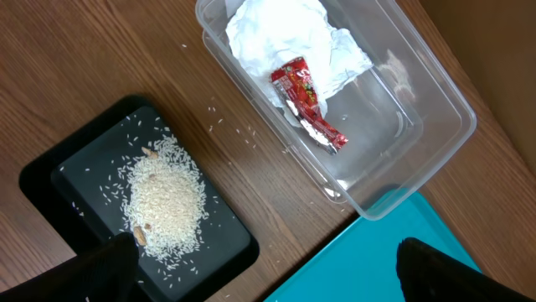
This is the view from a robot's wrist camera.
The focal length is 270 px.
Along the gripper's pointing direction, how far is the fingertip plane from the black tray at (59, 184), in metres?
0.234
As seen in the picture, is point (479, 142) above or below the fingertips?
above
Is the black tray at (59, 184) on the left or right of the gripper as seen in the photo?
left
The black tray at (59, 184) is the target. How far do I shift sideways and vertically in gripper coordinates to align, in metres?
left 0.283, down 0.126
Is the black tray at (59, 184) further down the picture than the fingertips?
no
